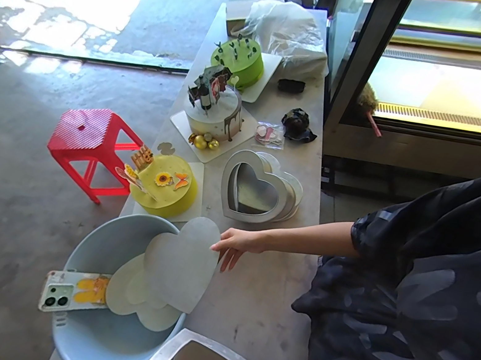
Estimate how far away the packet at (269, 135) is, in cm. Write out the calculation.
Opposite edges: (254, 137), (284, 137)
True size ~ 10.8 cm
Size in the image = 284 - 254 = 30 px
Focal length ~ 230 px
Depth = focal length * true size / size in the image = 230 * 10.8 / 30 = 82.8 cm
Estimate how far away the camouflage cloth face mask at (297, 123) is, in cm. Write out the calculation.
Opposite edges: (283, 135), (316, 135)
True size ~ 11.8 cm
Size in the image = 316 - 283 = 33 px
Depth = focal length * true size / size in the image = 230 * 11.8 / 33 = 82.2 cm
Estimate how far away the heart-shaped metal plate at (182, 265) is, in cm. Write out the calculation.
Opposite edges: (188, 221), (188, 314)
True size ~ 21.2 cm
Size in the image = 314 - 221 = 93 px
Depth = focal length * true size / size in the image = 230 * 21.2 / 93 = 52.4 cm
